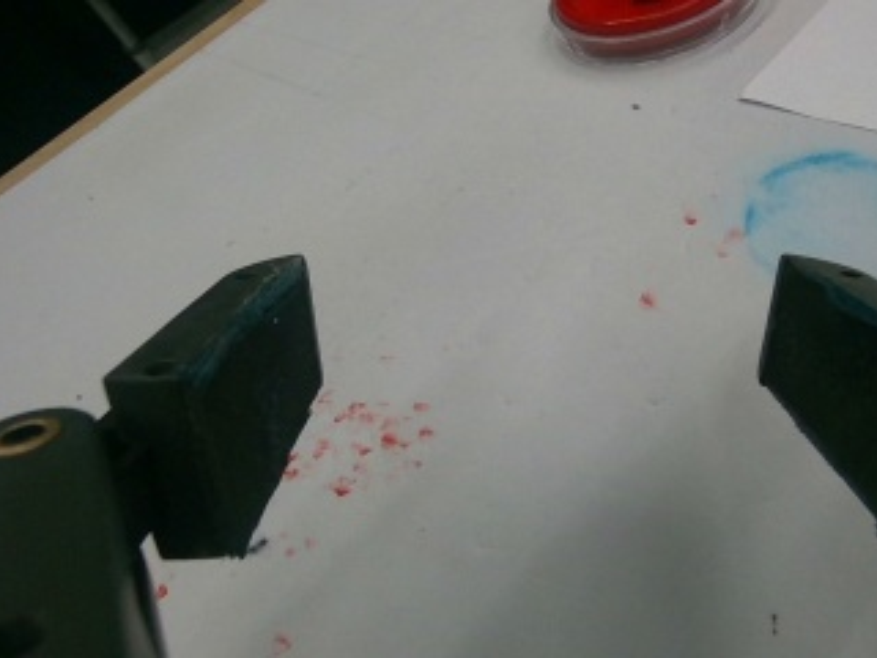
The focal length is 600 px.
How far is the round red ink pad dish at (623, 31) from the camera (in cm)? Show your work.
True size ~ 6.3 cm
Edge pixels: (557, 30), (733, 30)
Size in pixels = 733 - 557 = 176 px
Depth = focal length * true size / size in pixels = 600 * 6.3 / 176 = 21.5 cm
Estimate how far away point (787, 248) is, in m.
0.152
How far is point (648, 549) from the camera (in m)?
0.120
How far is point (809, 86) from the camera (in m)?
0.183
